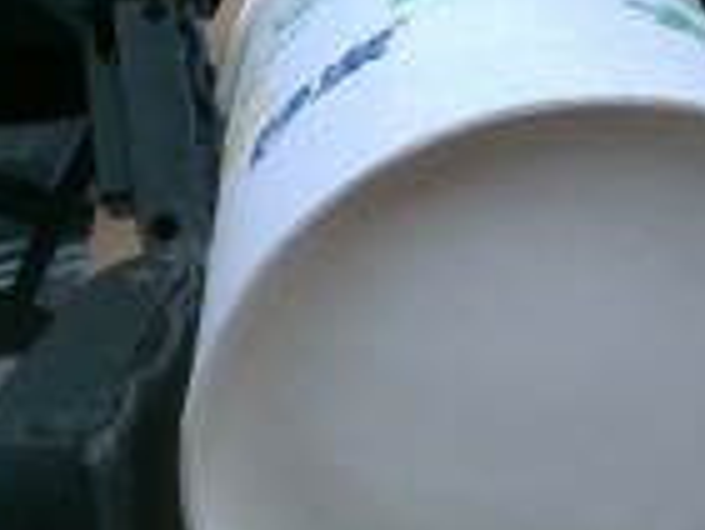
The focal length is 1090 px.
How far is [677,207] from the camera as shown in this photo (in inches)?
2.68

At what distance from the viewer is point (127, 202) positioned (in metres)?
0.13

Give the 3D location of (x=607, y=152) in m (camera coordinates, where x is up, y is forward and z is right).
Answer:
(0.007, 0.066, 0.016)

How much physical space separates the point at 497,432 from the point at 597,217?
1.7cm

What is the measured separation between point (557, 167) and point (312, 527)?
30mm

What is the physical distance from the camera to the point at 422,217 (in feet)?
0.23

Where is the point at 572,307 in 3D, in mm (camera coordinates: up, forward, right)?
(-3, 71, 15)

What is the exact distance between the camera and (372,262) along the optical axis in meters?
0.07

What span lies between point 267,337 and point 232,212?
13 millimetres

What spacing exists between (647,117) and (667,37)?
12 millimetres

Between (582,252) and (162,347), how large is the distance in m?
0.03

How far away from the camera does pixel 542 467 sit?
75mm

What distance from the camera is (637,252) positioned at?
0.07 m

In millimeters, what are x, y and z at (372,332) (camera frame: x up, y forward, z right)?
(-4, 72, 1)

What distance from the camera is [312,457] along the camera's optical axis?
7.5 centimetres

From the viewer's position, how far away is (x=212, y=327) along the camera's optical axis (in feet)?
0.23

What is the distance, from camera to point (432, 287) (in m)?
0.07

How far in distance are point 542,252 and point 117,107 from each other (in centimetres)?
8.0
